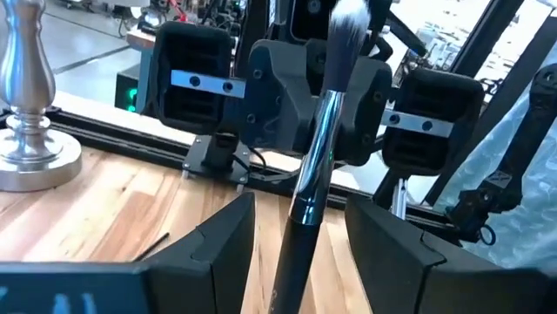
Q1. If this image loads line by line from the top down, which of the thin dark brush seen at (351, 38) or the silver ferrule seen at (308, 205) appears on screen first?
a: the silver ferrule
b: the thin dark brush
A1. b

Q2. If detections are sorted by top-left-origin y in descending order, which comes first, the silver ferrule seen at (308, 205) or the thin dark brush seen at (351, 38)?
a: the silver ferrule
b: the thin dark brush
A2. a

